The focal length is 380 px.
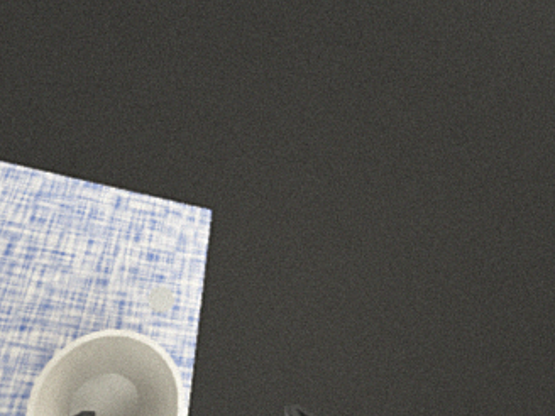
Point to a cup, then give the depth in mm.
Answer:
(110, 388), 229 mm

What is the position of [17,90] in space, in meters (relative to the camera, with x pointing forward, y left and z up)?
(1.188, 0.858, 0.388)

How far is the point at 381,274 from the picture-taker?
1446mm

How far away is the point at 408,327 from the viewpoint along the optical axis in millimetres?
1382

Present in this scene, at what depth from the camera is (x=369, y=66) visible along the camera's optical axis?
2071 millimetres

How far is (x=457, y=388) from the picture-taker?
1.34 metres

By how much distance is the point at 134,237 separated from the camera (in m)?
0.29

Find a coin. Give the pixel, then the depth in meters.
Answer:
(161,300), 0.272 meters

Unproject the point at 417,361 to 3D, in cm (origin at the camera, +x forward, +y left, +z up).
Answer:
(132.9, -45.7, -51.6)

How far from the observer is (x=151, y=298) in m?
0.27

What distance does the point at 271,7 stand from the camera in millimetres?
1985

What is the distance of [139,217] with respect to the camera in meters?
0.30
